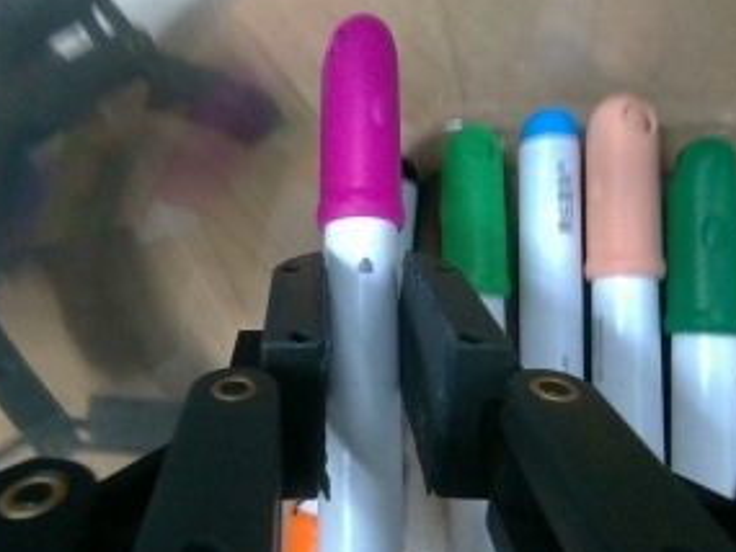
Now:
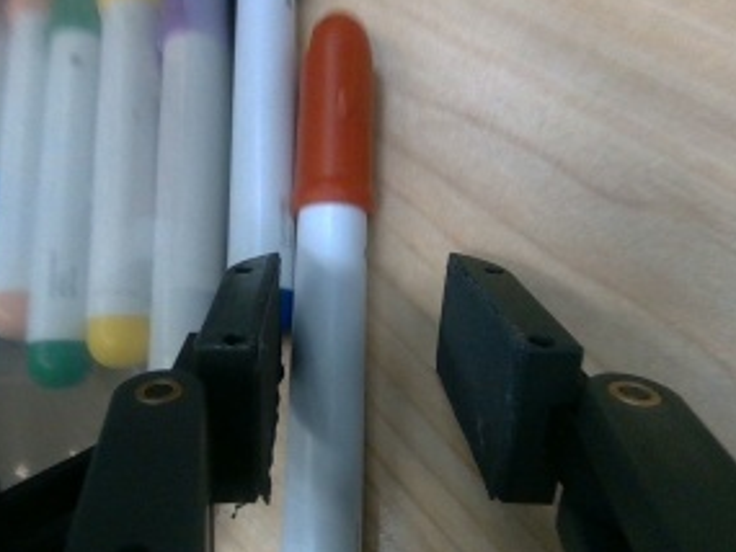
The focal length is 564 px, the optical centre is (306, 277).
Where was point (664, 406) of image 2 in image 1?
on the gripper
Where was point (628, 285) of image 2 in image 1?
out of view
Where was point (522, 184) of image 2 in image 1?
out of view
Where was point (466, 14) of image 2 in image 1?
out of view
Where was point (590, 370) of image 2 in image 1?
on the gripper
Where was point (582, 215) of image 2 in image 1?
out of view
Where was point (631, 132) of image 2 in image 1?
out of view
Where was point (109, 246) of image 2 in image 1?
out of view
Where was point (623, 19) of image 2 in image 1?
out of view
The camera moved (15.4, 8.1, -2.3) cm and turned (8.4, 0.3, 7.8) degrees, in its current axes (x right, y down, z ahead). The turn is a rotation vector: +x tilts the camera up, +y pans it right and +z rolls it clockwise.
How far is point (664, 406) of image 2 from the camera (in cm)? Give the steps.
Match in image 1: it moves with the camera, so can't triangulate
Estimated depth ≈ 6.6 cm
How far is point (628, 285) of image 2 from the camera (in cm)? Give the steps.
Match in image 1: out of view, so can't triangulate
Estimated depth ≈ 10.4 cm
